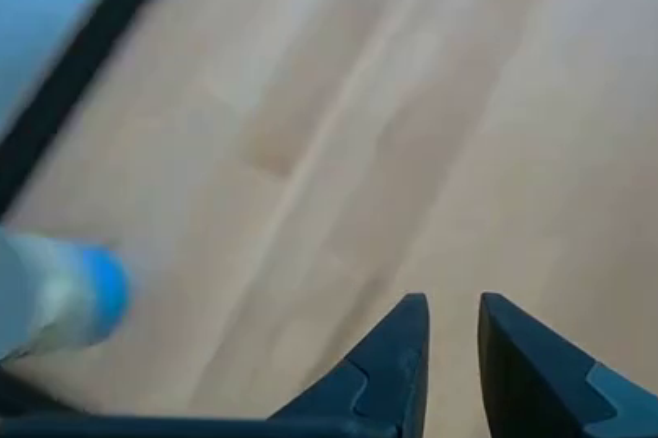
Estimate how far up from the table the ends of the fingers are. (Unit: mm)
roughly 245 mm
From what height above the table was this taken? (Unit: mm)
roughly 355 mm
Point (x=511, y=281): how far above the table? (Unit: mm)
roughly 0 mm
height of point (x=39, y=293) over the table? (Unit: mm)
roughly 94 mm
